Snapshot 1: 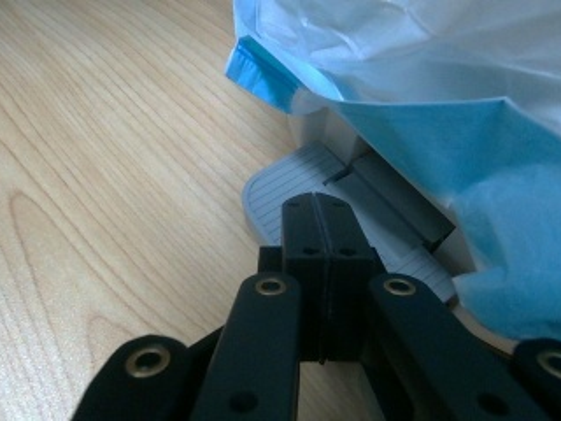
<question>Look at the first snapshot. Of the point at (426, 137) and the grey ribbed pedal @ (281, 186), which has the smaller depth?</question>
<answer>the point at (426, 137)</answer>
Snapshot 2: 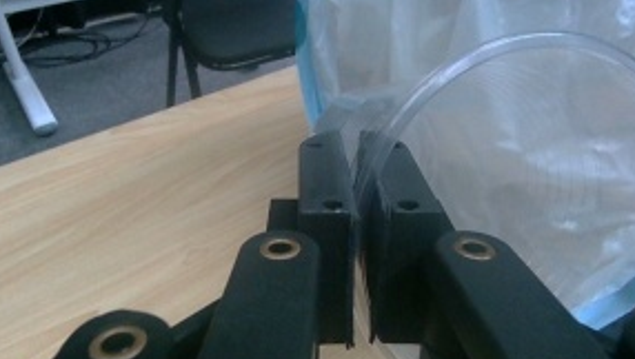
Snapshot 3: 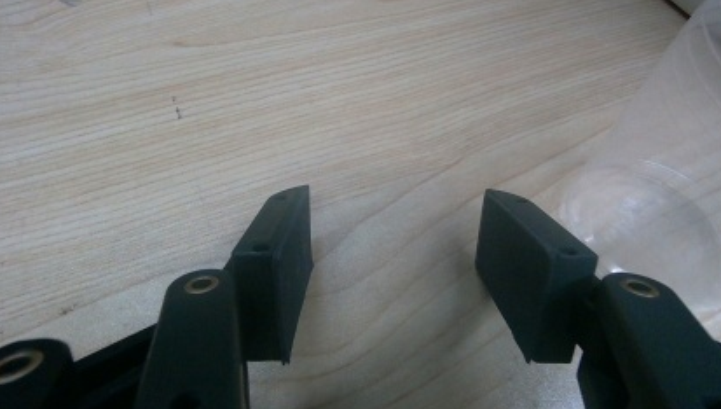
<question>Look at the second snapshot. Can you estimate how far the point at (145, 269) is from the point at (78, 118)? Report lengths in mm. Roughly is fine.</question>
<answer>1332 mm</answer>
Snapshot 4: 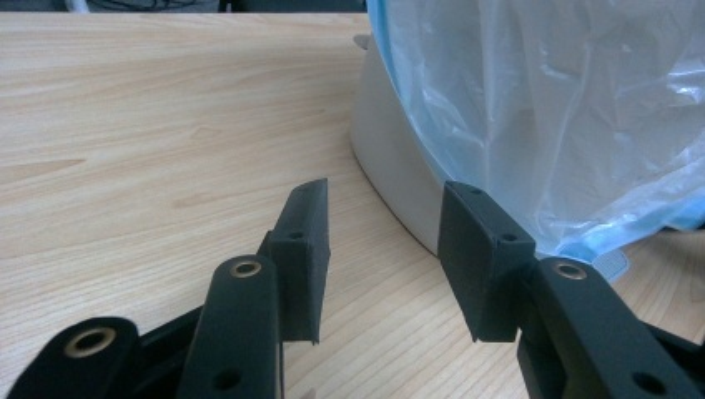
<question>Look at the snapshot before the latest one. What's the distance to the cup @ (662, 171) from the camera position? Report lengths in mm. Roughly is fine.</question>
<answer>128 mm</answer>
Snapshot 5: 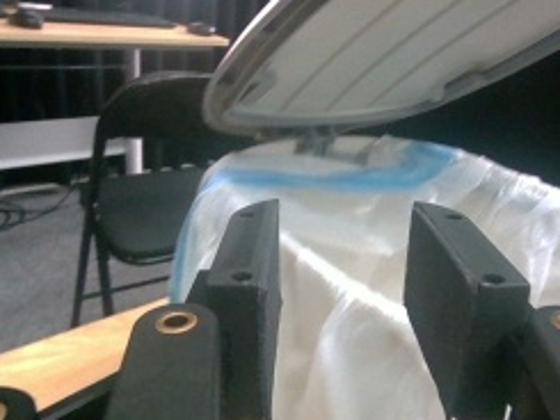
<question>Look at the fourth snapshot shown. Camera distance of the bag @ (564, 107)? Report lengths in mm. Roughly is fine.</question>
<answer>129 mm</answer>
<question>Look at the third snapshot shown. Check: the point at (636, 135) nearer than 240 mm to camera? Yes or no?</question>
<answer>yes</answer>
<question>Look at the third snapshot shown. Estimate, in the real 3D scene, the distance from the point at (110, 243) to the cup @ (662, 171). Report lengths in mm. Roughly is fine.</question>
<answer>179 mm</answer>
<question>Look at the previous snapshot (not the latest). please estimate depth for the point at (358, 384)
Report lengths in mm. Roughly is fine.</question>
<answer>166 mm</answer>
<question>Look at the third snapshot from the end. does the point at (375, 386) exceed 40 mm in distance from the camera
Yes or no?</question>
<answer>yes</answer>
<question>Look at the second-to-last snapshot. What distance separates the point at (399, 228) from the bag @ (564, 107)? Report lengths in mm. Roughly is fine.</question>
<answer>130 mm</answer>
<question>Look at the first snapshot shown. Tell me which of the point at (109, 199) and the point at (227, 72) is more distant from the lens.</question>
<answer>the point at (109, 199)</answer>
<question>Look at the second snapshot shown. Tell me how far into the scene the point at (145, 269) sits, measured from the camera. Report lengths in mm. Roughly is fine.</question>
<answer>340 mm</answer>
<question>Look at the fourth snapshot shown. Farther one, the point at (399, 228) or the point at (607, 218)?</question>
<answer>the point at (399, 228)</answer>
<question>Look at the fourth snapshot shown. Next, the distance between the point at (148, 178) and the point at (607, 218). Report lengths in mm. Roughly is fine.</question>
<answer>249 mm</answer>
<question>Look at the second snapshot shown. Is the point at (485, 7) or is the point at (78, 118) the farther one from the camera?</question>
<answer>the point at (78, 118)</answer>
